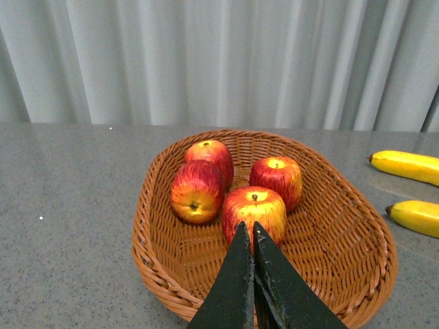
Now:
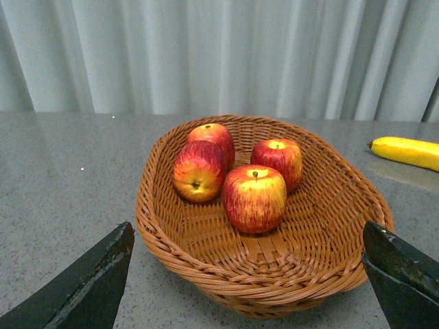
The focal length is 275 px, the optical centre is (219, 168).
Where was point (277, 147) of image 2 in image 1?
[276, 166]
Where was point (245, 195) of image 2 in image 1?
[245, 220]
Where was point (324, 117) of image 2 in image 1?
[323, 127]
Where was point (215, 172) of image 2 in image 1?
[214, 193]
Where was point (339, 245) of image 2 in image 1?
[340, 270]
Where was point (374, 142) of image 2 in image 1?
[374, 155]
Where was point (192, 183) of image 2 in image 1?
[190, 205]
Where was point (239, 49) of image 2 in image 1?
[237, 60]
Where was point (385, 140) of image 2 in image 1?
[385, 154]
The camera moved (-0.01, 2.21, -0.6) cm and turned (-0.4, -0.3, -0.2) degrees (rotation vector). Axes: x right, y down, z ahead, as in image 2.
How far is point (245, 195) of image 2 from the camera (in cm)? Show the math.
In image 1: (245, 220)
Lens distortion: small
Without the rotation = (245, 220) rotated by (0.4, 0.3, 0.2) degrees = (246, 218)
Disparity in y = 218 - 195 = 23 px
Pixels from centre = 218 - 168 = 50 px
Depth = (focal length * move down - pixels from centre * move ahead) / disparity = (275 * 2.21 - 50 * (-0.6)) / 23 = (607.75 - (-30)) / 23 = 637.75 / 23 = 27.7 cm
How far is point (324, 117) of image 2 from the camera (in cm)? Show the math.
In image 1: (323, 127)
Lens distortion: small
Without the rotation = (323, 127) rotated by (0.4, 0.3, 0.2) degrees = (325, 125)
Disparity in y = 125 - 117 = 8 px, too small to triangulate
Depth ≈ 68.5 cm
